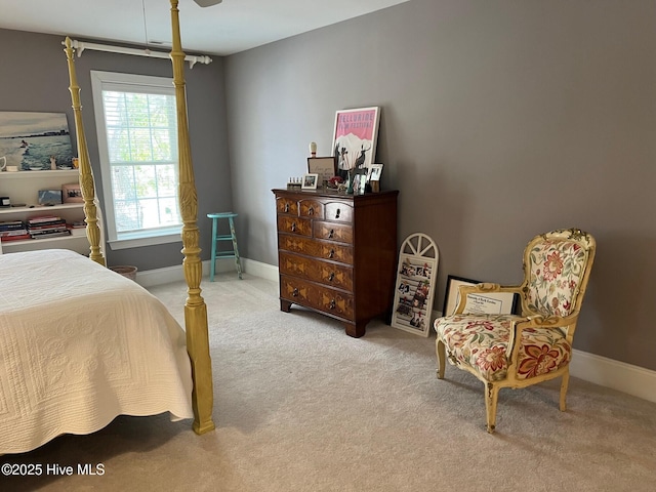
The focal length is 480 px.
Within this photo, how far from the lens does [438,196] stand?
3.46 meters

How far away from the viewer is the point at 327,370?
118 inches

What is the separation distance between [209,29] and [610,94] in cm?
305

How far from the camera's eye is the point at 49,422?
1.95m

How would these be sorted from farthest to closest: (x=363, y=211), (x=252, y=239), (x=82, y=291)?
(x=252, y=239)
(x=363, y=211)
(x=82, y=291)

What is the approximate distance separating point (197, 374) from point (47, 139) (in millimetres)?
2967

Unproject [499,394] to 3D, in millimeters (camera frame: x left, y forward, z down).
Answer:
(-952, 2672, 822)

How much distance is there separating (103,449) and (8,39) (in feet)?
11.5

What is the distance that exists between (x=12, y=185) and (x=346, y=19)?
3095 mm

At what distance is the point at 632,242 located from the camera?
101 inches

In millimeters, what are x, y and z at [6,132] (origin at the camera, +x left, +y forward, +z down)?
(2640, 3957, -930)

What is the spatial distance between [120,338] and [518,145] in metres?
2.48

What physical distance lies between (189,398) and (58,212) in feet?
9.41

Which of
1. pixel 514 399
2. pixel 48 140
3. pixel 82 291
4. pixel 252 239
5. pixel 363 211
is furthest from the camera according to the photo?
pixel 252 239

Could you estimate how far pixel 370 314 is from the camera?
3.61 meters

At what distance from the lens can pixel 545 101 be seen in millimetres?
2822

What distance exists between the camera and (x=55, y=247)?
417 centimetres

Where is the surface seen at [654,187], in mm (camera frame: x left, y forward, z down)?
(-1671, 2465, -302)

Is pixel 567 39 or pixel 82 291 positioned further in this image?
pixel 567 39

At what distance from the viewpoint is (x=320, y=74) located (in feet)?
13.7

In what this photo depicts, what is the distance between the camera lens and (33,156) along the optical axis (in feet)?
13.3

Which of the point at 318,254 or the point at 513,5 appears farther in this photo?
the point at 318,254
